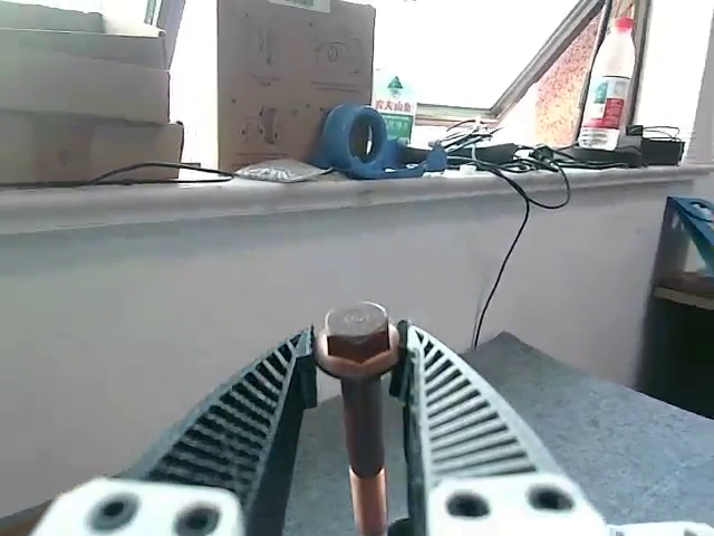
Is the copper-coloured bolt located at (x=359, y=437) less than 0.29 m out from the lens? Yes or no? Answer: Yes.
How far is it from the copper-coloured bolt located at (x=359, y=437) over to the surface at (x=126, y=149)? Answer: Roughly 0.358 m.
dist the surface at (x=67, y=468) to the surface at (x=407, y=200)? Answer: Roughly 0.415 m.
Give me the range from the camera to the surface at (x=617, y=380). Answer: Roughly 1.031 m.
